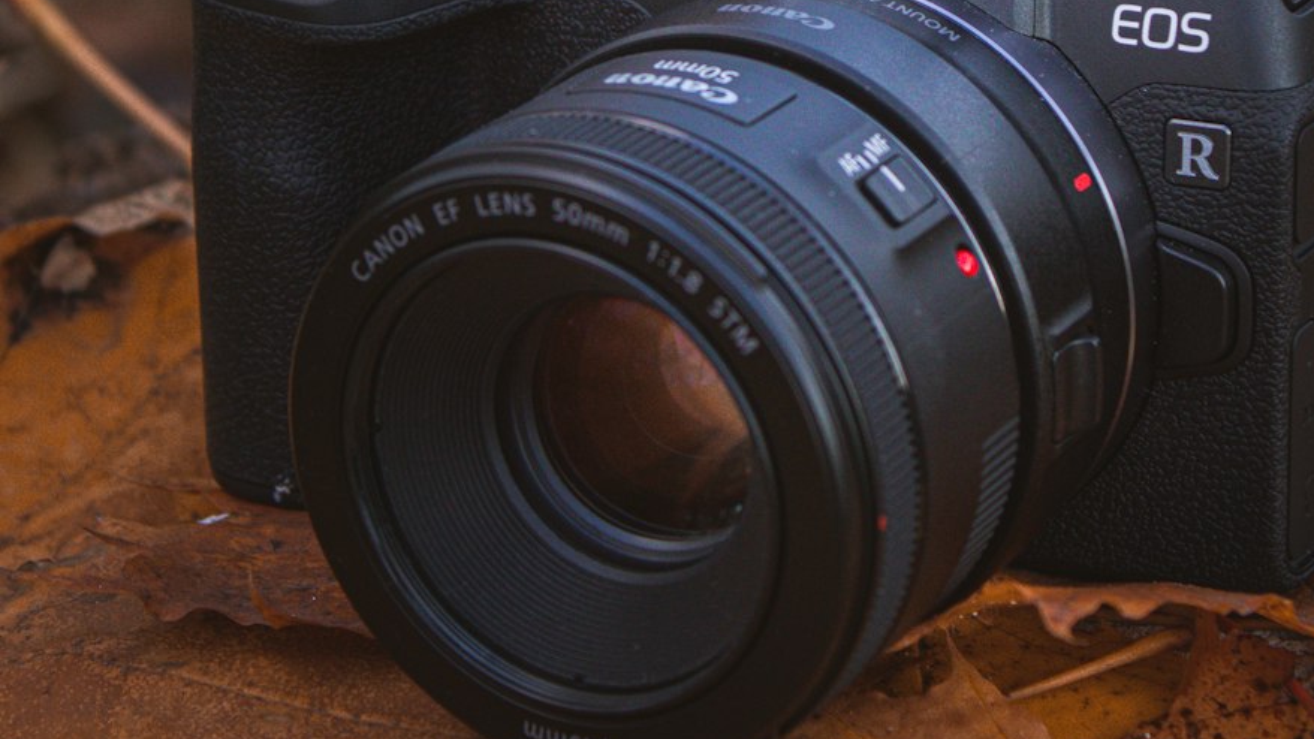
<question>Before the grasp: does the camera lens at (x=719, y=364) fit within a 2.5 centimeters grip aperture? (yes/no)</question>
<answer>No</answer>
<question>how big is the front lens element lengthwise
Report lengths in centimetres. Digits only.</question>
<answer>2.8</answer>
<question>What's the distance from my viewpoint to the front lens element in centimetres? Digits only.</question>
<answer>34.7</answer>
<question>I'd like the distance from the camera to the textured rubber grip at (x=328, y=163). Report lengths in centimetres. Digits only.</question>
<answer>37.4</answer>
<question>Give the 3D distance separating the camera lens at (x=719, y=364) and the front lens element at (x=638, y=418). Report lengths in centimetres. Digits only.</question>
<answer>3.7</answer>
